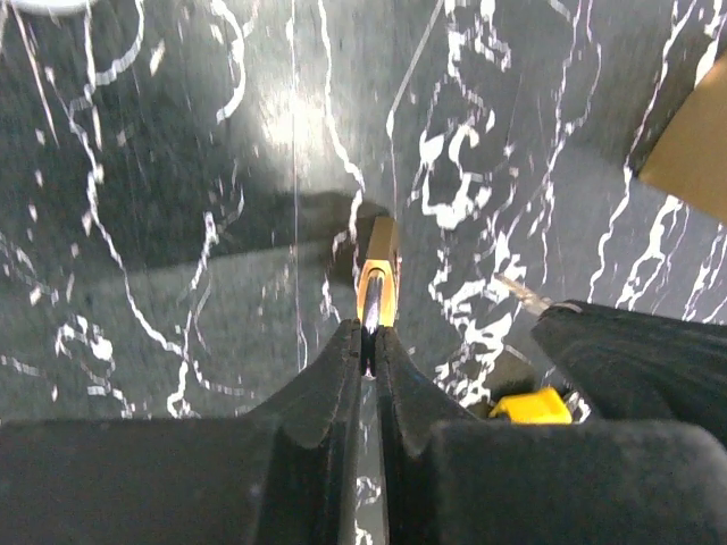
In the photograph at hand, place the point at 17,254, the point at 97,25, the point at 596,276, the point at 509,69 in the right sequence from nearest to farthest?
the point at 97,25 < the point at 17,254 < the point at 509,69 < the point at 596,276

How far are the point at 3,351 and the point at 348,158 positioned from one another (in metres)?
0.124

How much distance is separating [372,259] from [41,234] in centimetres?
9.4

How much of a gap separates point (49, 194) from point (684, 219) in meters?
0.283

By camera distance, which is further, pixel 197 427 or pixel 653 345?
pixel 653 345

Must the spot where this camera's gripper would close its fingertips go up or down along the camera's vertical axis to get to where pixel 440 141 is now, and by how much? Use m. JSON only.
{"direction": "up", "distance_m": 0.065}

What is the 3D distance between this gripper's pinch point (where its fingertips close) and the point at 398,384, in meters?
0.056

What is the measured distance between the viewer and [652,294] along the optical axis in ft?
0.936

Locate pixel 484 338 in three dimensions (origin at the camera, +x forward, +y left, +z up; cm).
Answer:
(24.5, -6.1, -3.3)

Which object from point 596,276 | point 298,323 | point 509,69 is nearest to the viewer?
point 509,69

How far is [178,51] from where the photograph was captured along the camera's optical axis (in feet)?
0.414

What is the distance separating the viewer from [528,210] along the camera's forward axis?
0.677 ft

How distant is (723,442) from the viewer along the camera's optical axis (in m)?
0.123

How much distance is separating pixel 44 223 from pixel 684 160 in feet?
0.770

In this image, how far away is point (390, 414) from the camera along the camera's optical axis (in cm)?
7.9

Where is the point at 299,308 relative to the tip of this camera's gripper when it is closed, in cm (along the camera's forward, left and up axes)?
(4.0, 2.6, 0.5)

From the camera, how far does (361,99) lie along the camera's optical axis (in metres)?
0.152

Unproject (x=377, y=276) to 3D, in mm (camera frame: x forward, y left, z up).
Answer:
(149, -4, -1)

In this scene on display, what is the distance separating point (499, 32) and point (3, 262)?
0.163m

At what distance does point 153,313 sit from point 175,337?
1.4cm

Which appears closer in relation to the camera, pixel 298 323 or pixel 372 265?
pixel 372 265

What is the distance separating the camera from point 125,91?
0.127 metres

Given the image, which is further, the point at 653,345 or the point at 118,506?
the point at 653,345

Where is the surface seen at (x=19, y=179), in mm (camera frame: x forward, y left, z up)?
(129, 89, 24)

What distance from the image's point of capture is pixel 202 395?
19.6 centimetres

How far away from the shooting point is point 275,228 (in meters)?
0.165

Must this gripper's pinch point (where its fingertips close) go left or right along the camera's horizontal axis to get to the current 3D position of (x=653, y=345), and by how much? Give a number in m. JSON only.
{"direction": "right", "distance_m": 0.081}
